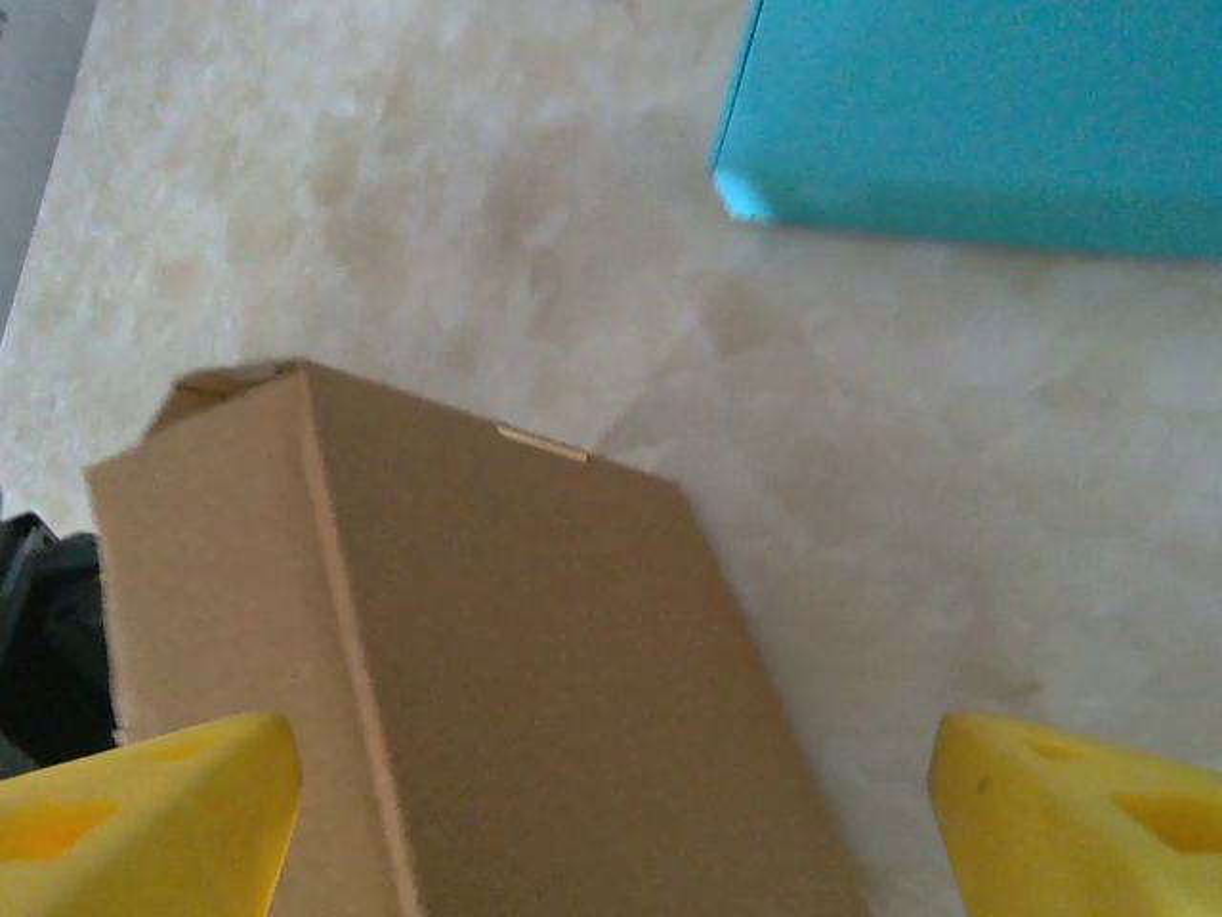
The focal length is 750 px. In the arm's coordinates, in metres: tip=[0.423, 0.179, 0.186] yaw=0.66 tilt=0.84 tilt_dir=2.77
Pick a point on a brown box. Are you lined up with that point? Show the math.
Brown box: pixel (489, 621)
Spot straight below the gripper: (874, 692)
Offset right in the image ≈ -0.048 m
Offset up in the image ≈ 0.018 m
Image right, in the arm's axes = (cos(yaw), sin(yaw)) = (cos(0.66), sin(0.66)) = (0.790, 0.613)
Image up, in the arm's axes = (-sin(yaw), cos(yaw)) = (-0.613, 0.790)
Move = offset right * image right + offset up * image up = -0.048 * (0.790, 0.613) + 0.018 * (-0.613, 0.790) = (-0.049, -0.015) m
New position = tip + move = (0.423, 0.179) + (-0.049, -0.015) = (0.374, 0.164) m
Distance to move = sqrt((-0.049)^2 + (-0.015)^2) = 0.051 m
Lined up (within 0.02 m)? 0.051 >= 0.02, so no
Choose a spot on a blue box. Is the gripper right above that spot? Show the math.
Blue box: pixel (1045, 123)
Spot straight below the gripper: (874, 692)
Offset right in the image ≈ 0.066 m
Offset up in the image ≈ 0.153 m
Image right, in the arm's axes = (cos(yaw), sin(yaw)) = (cos(0.66), sin(0.66)) = (0.790, 0.613)
Image up, in the arm's axes = (-sin(yaw), cos(yaw)) = (-0.613, 0.790)
Move = offset right * image right + offset up * image up = 0.066 * (0.790, 0.613) + 0.153 * (-0.613, 0.790) = (-0.042, 0.161) m
New position = tip + move = (0.423, 0.179) + (-0.042, 0.161) = (0.381, 0.340) m
Distance to move = sqrt((-0.042)^2 + 0.161^2) = 0.166 m
Lined up (within 0.02 m)? 0.166 >= 0.02, so no
